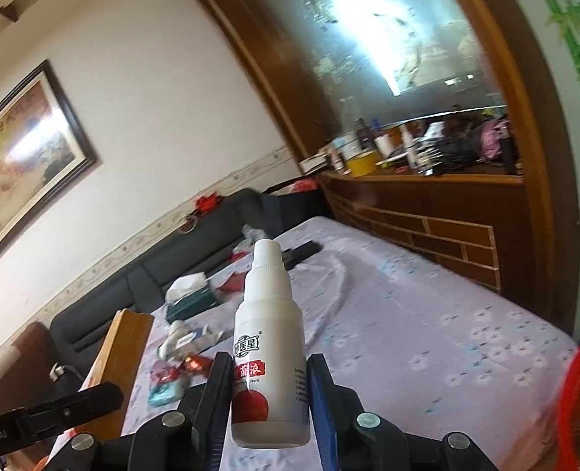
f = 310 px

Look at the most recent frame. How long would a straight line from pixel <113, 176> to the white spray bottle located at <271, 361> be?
Approx. 2.07 m
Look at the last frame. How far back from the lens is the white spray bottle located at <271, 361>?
Approx. 0.10 m
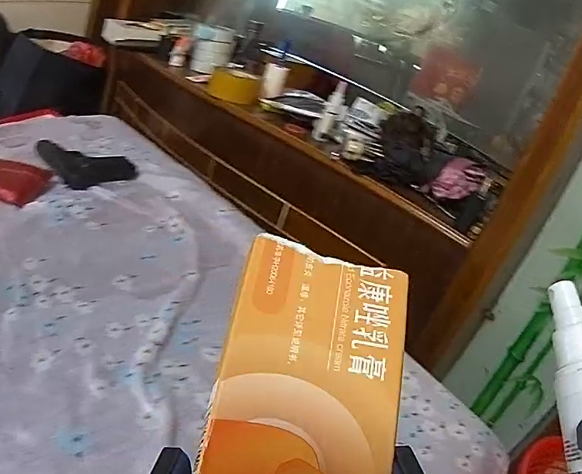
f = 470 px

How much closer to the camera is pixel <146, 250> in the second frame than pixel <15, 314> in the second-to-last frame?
1.14 m
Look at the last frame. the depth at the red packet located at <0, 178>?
Approx. 0.54 m
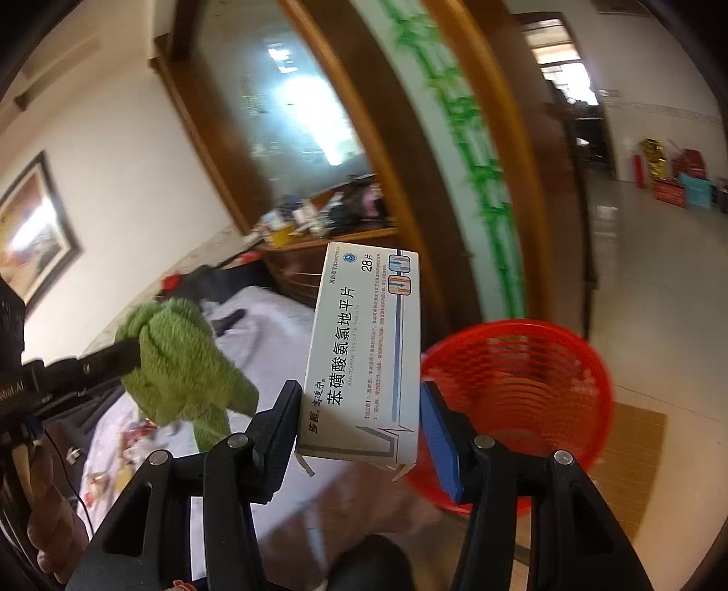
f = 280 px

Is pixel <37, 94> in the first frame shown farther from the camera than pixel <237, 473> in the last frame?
Yes
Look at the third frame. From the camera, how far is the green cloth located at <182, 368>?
Approx. 0.12 m
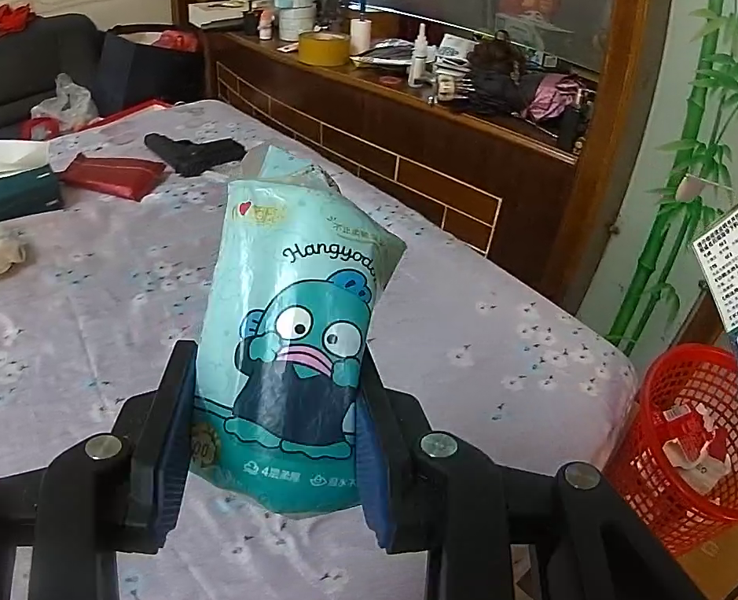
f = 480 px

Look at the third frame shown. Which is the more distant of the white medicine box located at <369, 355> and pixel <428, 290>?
Pixel <428, 290>
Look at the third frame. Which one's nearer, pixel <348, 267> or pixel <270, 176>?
Pixel <348, 267>
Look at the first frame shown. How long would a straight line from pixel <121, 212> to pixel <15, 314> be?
Approx. 1.35 m
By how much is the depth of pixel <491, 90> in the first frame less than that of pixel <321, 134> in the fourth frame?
0.45 m
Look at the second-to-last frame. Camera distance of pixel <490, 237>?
Approx. 0.53 m
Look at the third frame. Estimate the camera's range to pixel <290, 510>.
Approx. 0.24 m
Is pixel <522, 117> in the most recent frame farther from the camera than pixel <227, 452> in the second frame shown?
Yes
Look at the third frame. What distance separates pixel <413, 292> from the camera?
Approx. 0.14 m
